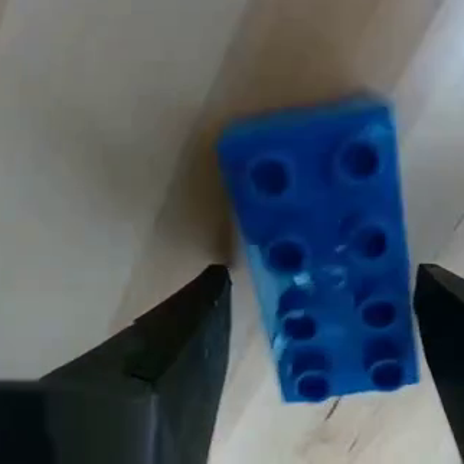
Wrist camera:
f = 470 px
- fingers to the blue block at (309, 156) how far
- 3.6 cm.
